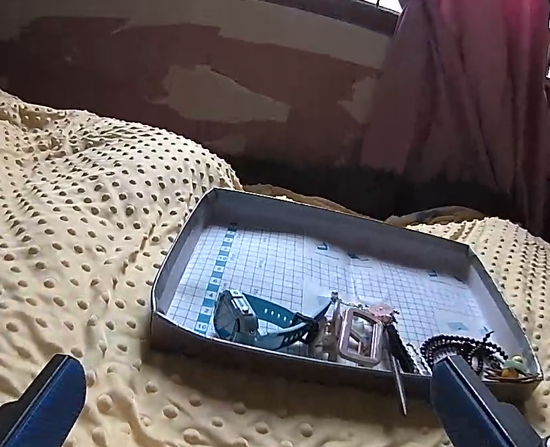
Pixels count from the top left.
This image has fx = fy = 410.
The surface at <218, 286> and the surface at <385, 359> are 16.2 cm apart.
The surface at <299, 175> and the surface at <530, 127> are 74.8 cm apart.
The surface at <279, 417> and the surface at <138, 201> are 28.6 cm apart.
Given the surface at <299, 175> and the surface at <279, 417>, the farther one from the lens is the surface at <299, 175>.
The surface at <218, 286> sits 37.2 cm from the camera.
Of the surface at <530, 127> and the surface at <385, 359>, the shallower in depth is the surface at <385, 359>.
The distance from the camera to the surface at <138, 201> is 44.0 cm.
